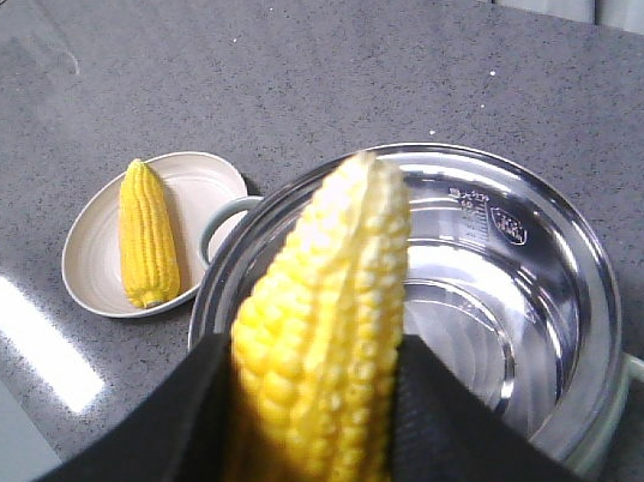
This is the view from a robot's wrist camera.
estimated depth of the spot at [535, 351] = 35.8 cm
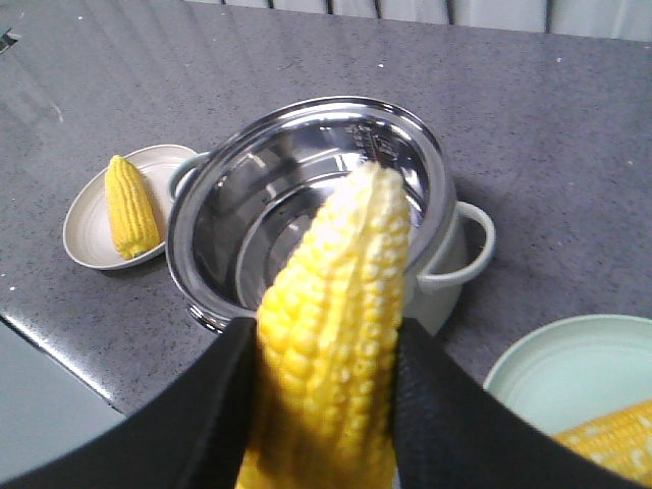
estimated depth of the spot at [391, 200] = 10.5 cm
